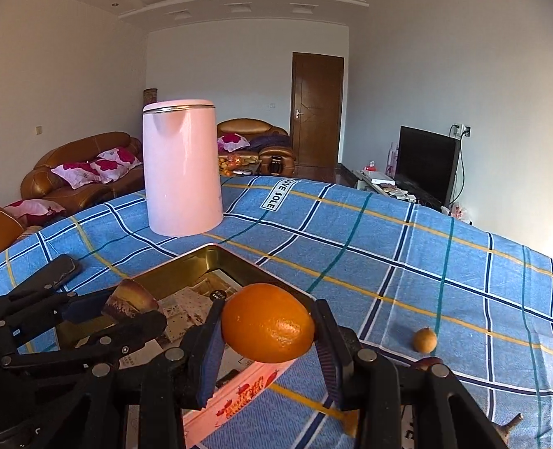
How far away does the spot at pixel 71,130 sit from the point where this was shot (mm)? Leave out the unit.
Answer:
2138
From this vantage point, how far off is the spot at pixel 129,297 (mm)? Leave out the unit.
Answer:
135
Give me the depth of the spot at pixel 389,224. Answer in mm. Leave out the unit.
Answer:
369
Where along the depth axis is the spot at pixel 426,285, counting from the camera (mm)? Leave out the unit.
Answer:
286
Camera-to-spot at pixel 225,393 range (mm)? Leave out the unit.
Answer:
125
I'd like the distance from the camera to the spot at pixel 54,173. Answer in mm. Leave out the unit.
Answer:
1573
what depth is the spot at pixel 215,350 at
Answer in mm. Leave out the unit.
Answer:
82
